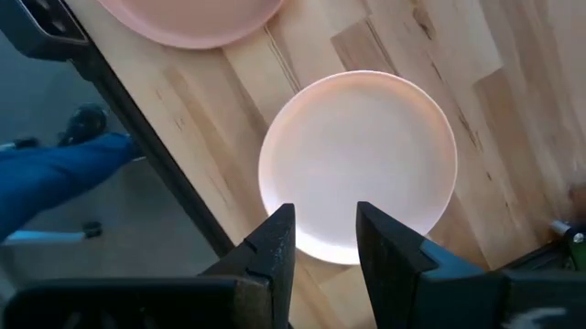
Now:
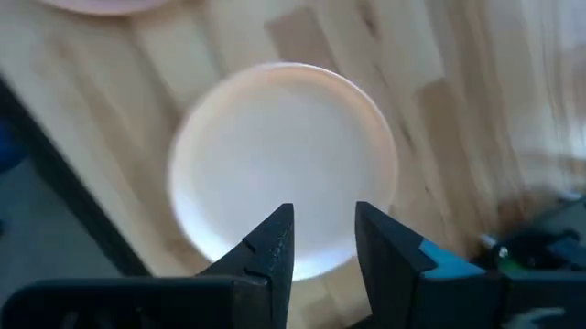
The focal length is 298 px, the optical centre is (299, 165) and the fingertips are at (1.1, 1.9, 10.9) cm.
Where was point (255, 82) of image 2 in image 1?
[325, 90]
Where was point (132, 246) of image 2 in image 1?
[228, 236]
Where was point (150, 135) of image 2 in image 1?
[241, 144]
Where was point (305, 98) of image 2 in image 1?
[368, 100]
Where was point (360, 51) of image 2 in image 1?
[416, 53]
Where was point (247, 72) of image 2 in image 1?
[319, 83]
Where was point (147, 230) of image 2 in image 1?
[240, 224]
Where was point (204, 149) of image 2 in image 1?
[285, 153]
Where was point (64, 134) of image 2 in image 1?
[174, 143]
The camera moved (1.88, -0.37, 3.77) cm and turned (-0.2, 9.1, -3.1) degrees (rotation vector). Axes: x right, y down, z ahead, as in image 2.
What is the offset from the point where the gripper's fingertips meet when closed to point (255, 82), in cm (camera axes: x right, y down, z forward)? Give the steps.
Match in image 1: (325, 90)
Lens distortion: small
Corrected for the turn = (325, 90) rotated by (0.2, -9.1, 3.1) degrees = (282, 89)
Disparity in x = 282 - 255 = 27 px
Pixels from centre = 282 - 299 = -17 px
Depth = (focal length * move right - pixels from centre * move ahead) / disparity = (298 * 1.88 - (-17) * 3.77) / 27 = (560.24 - (-64.09)) / 27 = 624.33 / 27 = 23.1 cm
Right of the camera = (x - centre x) * depth / focal length = (255 - 299) * 23.1 / 298 = -3.4 cm
Down from the camera = (y - centre y) * depth / focal length = (82 - 165) * 23.1 / 298 = -6.4 cm
Offset = (right, down, depth) - fingertips = (-3.4, -6.4, 23.1) - (1.1, 1.9, 10.9) = (-4.5, -8.3, 12.2) cm
If I closed now, would that point be between the fingertips? no
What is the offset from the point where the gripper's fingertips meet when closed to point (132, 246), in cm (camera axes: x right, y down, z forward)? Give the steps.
Match in image 1: (228, 236)
Lens distortion: small
Corrected for the turn = (228, 236) rotated by (0.2, -9.1, 3.1) degrees = (172, 233)
Disparity in x = 172 - 132 = 40 px
Pixels from centre = 172 - 299 = -127 px
Depth = (focal length * move right - pixels from centre * move ahead) / disparity = (298 * 1.88 - (-127) * 3.77) / 40 = (560.24 - (-478.79)) / 40 = 1039.03 / 40 = 26.0 cm
Right of the camera ~ -14.7 cm
Down from the camera ~ 7.2 cm
Offset = (right, down, depth) - fingertips = (-14.7, 7.2, 26.0) - (1.1, 1.9, 10.9) = (-15.8, 5.3, 15.1) cm
If I closed now, would that point be between the fingertips? no
